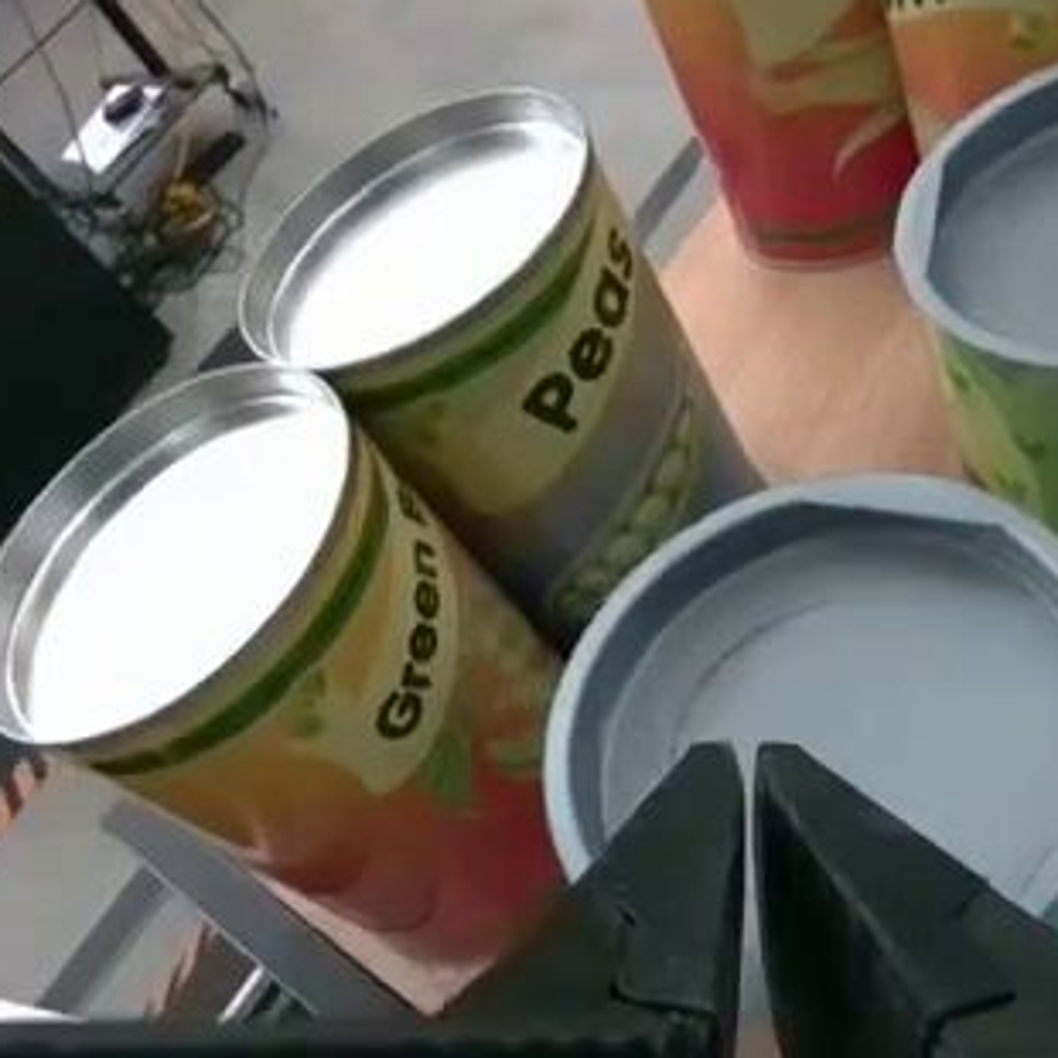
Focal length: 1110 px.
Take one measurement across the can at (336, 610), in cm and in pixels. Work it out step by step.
Real size ≈ 5.7 cm
Edge pixels: (215, 834), (404, 486)
Apparent size = √((404 - 215)² + (834 - 486)²) = 396 px
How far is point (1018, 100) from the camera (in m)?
0.162
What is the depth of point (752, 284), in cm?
29.2
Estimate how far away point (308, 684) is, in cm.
14.9
